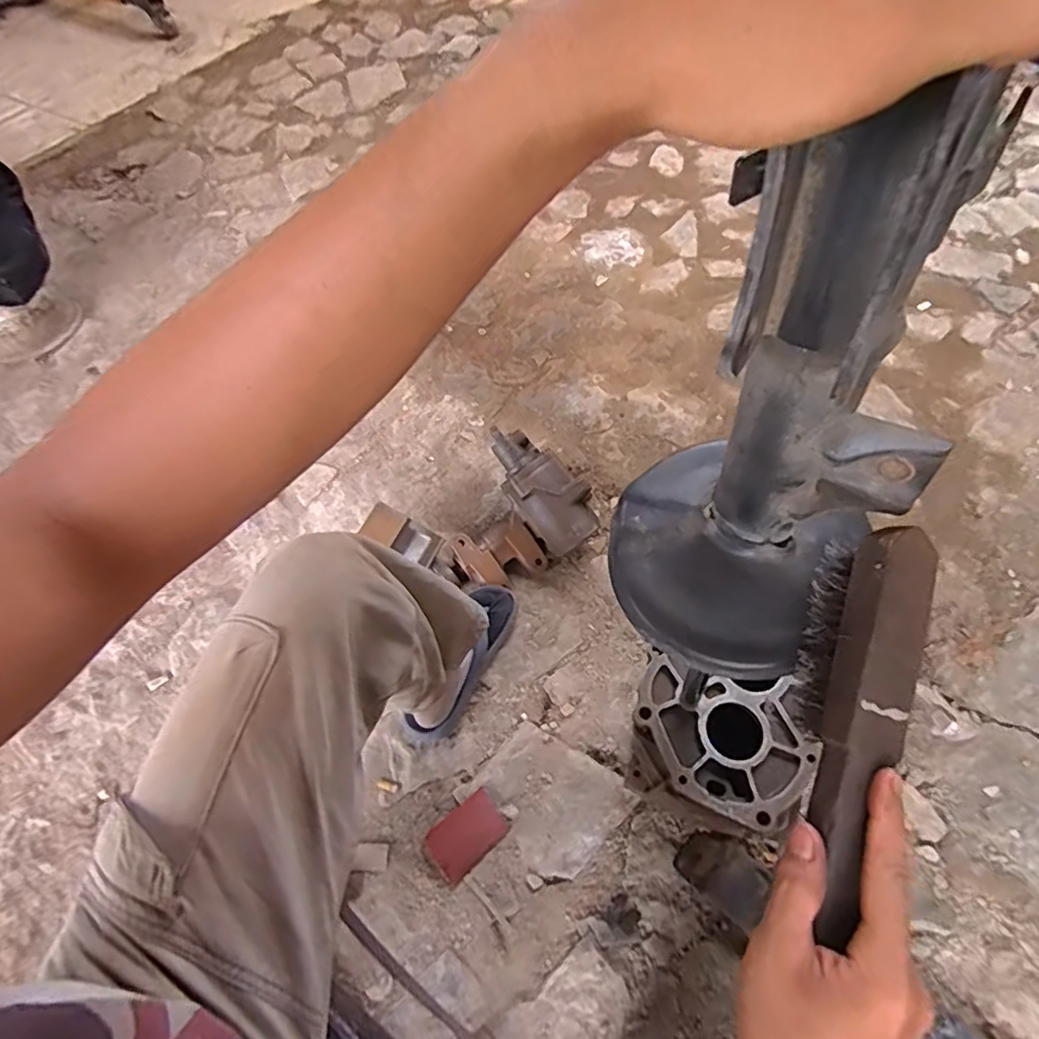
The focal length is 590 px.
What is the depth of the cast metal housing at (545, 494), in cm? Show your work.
Edges: (492, 427), (579, 547)
Real size across the view ≈ 25.2 cm
Size in the image = √((579 − 492)² + (547 − 427)²) = 148 px
Distance = focal length × real size / size in the image = 590 × 25.2 / 148 = 100.5 cm
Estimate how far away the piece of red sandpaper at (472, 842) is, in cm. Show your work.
Edges: (432, 867), (497, 807)
Real size across the view ≈ 12.0 cm
Size in the image = √((497 − 432)² + (867 − 807)²) = 88 px
Distance = focal length × real size / size in the image = 590 × 12.0 / 88 = 80.5 cm
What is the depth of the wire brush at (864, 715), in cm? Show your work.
Edges: (906, 526), (816, 944)
Real size across the view ≈ 22.0 cm
Size in the image = √((906 − 816)² + (944 − 526)²) = 428 px
Distance = focal length × real size / size in the image = 590 × 22.0 / 428 = 30.3 cm
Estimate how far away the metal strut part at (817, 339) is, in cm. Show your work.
Edges: (943, 76), (728, 679)
Real size across the view ≈ 30.0 cm
Size in the image = √((943 − 728)² + (679 − 76)²) = 640 px
Distance = focal length × real size / size in the image = 590 × 30.0 / 640 = 27.7 cm
